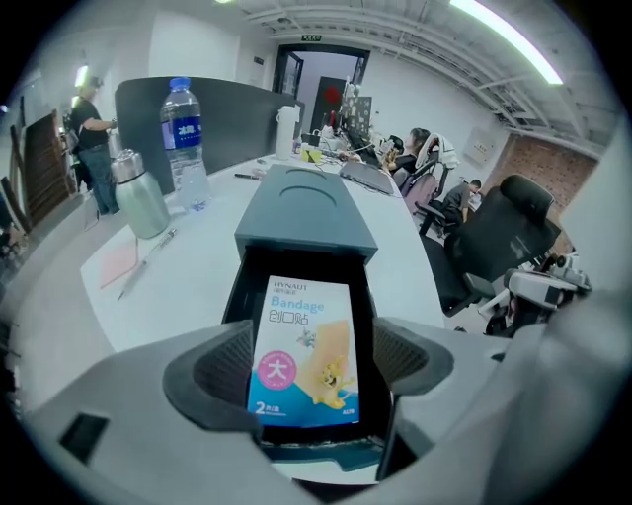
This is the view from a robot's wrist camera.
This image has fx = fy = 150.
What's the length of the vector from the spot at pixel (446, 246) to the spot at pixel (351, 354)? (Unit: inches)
44.6
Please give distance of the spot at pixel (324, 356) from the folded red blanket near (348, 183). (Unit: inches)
Not found.
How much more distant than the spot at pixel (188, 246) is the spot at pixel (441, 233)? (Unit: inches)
80.6
